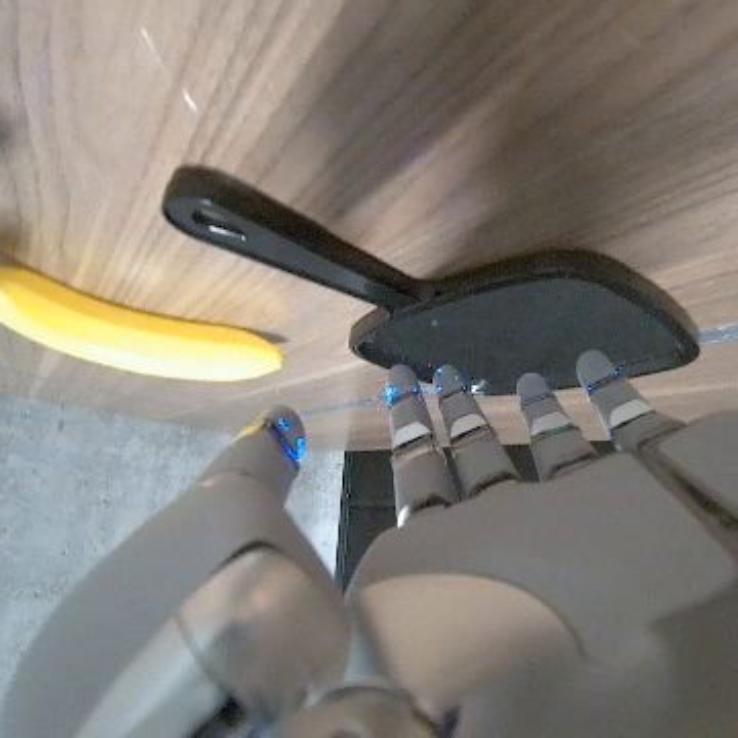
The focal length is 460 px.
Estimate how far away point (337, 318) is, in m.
0.282
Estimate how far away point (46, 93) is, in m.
0.142
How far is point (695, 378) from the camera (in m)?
0.317
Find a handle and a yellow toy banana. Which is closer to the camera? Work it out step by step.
Handle: pixel (226, 214), depth ~ 17.3 cm
Yellow toy banana: pixel (140, 341), depth ~ 29.5 cm
Depths: 17.3 < 29.5
Answer: handle
